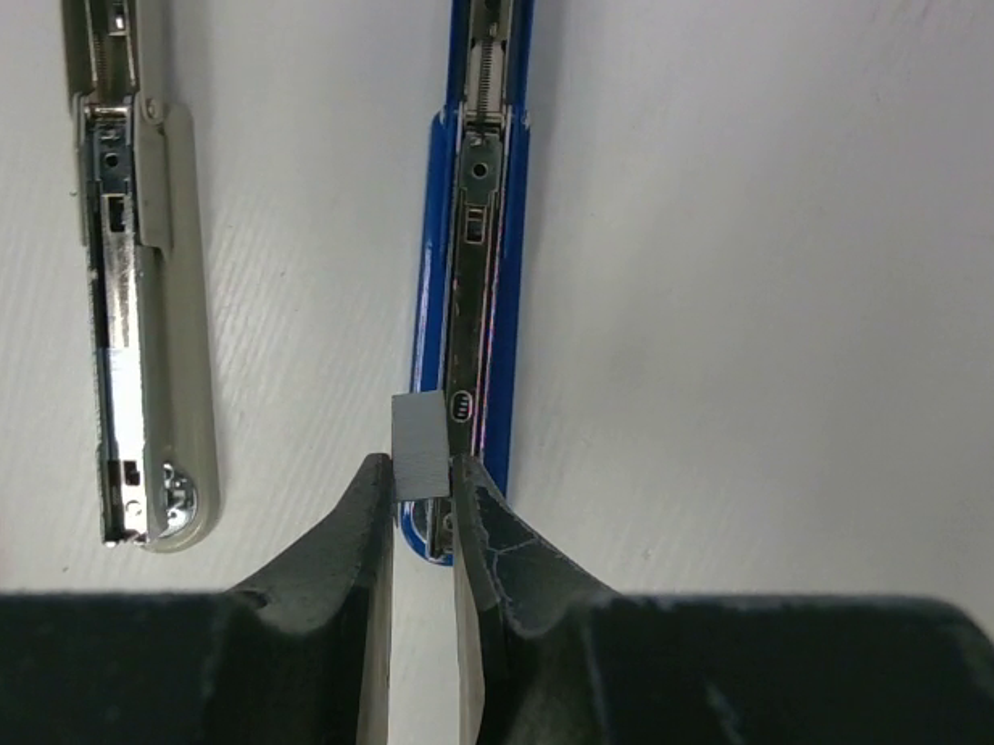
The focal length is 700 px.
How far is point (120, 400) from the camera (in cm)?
21.7
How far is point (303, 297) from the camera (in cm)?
24.0
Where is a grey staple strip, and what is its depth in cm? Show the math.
Position in the image: (418, 407)
Edge pixels: (391, 447), (448, 445)
Span in the image = sqrt((448 - 391)**2 + (447 - 445)**2) = 57 px
True span ~ 1.2 cm
Depth = focal length * true span / span in the image = 700 * 1.2 / 57 = 14.7 cm
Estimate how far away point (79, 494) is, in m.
0.253
